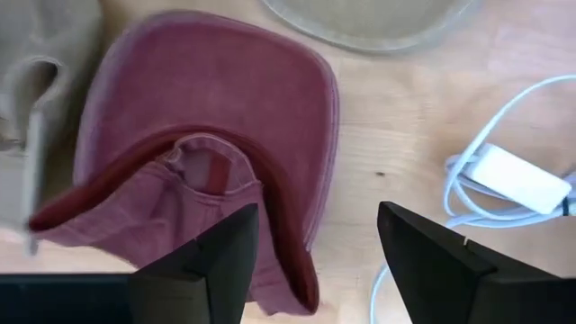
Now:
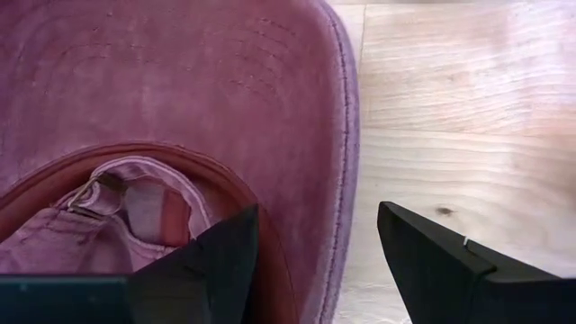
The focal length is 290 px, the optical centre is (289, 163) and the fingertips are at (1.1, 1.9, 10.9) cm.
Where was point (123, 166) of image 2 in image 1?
[194, 140]
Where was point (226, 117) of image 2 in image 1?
[259, 114]
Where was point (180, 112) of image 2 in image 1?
[231, 109]
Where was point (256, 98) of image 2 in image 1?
[279, 104]
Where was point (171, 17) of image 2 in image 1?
[234, 55]
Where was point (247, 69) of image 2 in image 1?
[275, 88]
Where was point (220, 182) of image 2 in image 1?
[255, 153]
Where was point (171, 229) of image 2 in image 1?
[214, 183]
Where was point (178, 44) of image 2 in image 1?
[236, 71]
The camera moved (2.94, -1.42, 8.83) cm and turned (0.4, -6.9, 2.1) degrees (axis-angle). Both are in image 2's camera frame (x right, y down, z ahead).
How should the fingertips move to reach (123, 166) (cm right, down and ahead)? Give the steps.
Same point in image 1: (194, 140)
Lens distortion: small
Without the rotation = (194, 140) rotated by (-0.4, 6.9, -2.1) degrees = (231, 145)
Parallax in x = 231 - 123 = 108 px
Pixels from centre = 231 - 289 = -58 px
Depth = (focal length * move right - pixels from centre * move ahead) / parallax = (290 * 2.94 - (-58) * 8.83) / 108 = (852.6 - (-512.14)) / 108 = 1364.74 / 108 = 12.6 cm
Right of the camera = (x - centre x) * depth / focal length = (123 - 289) * 12.6 / 290 = -7.2 cm
Down from the camera = (y - centre y) * depth / focal length = (166 - 163) * 12.6 / 290 = 0.1 cm
Offset = (right, down, depth) - fingertips = (-7.2, 0.1, 12.6) - (1.1, 1.9, 10.9) = (-8.3, -1.8, 1.7) cm
Would closing now pinch that exact spot? no
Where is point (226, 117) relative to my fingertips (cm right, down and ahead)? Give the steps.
Same point in image 1: (259, 114)
Lens distortion: small
Without the rotation = (259, 114) rotated by (-0.4, 6.9, -2.1) degrees = (292, 117)
Parallax in x = 292 - 226 = 66 px
Pixels from centre = 292 - 289 = 3 px
Depth = (focal length * move right - pixels from centre * move ahead) / parallax = (290 * 2.94 - 3 * 8.83) / 66 = (852.6 - 26.49) / 66 = 826.11 / 66 = 12.5 cm
Right of the camera = (x - centre x) * depth / focal length = (226 - 289) * 12.5 / 290 = -2.7 cm
Down from the camera = (y - centre y) * depth / focal length = (117 - 163) * 12.5 / 290 = -2.0 cm
Offset = (right, down, depth) - fingertips = (-2.7, -2.0, 12.5) - (1.1, 1.9, 10.9) = (-3.8, -3.9, 1.6) cm
Would closing now pinch that exact spot? no
